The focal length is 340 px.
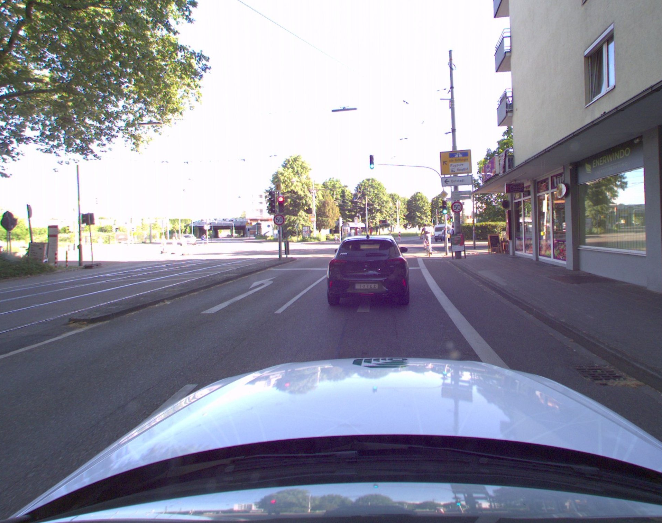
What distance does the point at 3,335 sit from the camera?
5996mm

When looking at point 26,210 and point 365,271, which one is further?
point 26,210

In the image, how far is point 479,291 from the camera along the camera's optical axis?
7.85 metres

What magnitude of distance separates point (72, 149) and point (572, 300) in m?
27.2

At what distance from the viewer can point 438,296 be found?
24.6 feet

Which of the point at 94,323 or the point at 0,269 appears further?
the point at 0,269

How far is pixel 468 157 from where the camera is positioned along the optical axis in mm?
15529

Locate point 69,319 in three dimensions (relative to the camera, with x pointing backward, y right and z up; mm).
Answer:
(-6691, -4517, -961)

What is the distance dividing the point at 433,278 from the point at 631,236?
5202mm

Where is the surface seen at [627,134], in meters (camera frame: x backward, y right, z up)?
(-6.03, 6.18, 2.59)

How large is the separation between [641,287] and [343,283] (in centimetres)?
614

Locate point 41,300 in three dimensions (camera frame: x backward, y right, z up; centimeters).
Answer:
(-926, -688, -85)

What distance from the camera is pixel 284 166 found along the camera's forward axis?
6119cm

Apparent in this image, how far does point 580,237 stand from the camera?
8.93 m

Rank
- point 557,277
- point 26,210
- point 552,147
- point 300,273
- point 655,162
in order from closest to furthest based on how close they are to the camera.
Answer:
point 655,162, point 552,147, point 557,277, point 300,273, point 26,210

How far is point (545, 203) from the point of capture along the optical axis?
1171 cm

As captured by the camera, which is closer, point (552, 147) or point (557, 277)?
point (552, 147)

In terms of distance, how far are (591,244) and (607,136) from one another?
154 inches

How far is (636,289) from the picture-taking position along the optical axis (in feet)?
19.9

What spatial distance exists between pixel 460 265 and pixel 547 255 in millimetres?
3108

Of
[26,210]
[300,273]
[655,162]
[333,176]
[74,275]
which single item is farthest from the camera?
[333,176]

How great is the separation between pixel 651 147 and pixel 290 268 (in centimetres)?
1197

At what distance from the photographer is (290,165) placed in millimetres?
59559
